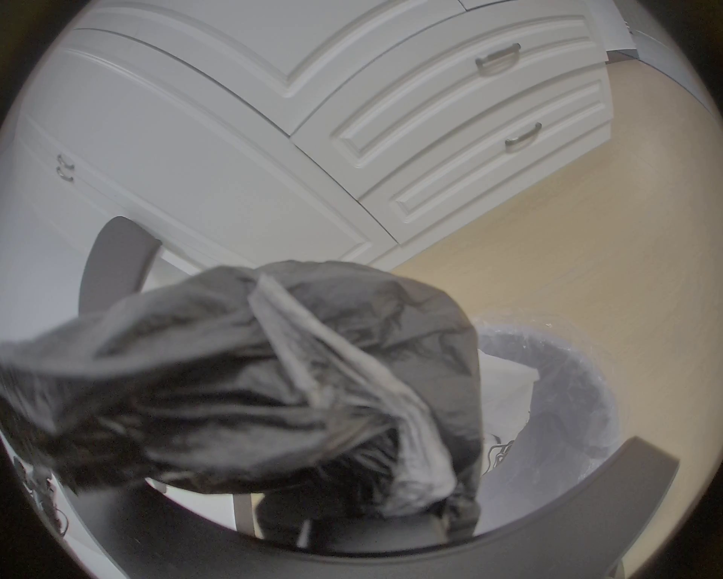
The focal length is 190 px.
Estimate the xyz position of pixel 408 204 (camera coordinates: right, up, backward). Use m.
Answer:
(0.108, 0.199, -0.425)

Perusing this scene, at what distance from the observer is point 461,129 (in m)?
0.284

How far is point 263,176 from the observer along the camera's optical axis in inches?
13.12

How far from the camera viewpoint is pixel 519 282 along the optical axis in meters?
0.346

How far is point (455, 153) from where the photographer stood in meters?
0.327

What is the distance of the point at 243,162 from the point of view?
30.2cm

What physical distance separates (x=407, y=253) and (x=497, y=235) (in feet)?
0.835

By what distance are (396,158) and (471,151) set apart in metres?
0.167

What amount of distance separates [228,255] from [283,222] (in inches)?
8.14

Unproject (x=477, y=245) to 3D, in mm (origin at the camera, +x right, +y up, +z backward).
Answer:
(297, 114, -450)

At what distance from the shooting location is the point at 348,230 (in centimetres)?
47.1

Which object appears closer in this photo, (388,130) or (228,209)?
(388,130)

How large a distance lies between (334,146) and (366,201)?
13.7 centimetres

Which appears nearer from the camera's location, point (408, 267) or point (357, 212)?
point (357, 212)

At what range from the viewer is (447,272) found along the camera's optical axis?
0.481 meters

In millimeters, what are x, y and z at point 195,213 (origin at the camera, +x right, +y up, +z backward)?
(-400, 182, -361)

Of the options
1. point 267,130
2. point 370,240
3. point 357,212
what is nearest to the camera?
point 267,130

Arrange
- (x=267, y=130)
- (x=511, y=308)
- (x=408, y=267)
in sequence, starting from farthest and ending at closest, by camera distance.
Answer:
(x=408, y=267), (x=511, y=308), (x=267, y=130)

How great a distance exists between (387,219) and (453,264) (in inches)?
8.05

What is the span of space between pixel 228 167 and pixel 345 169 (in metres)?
0.236

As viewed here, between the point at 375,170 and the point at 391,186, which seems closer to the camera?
the point at 375,170

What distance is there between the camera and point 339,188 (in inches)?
14.89

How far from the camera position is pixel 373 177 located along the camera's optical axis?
35.9cm
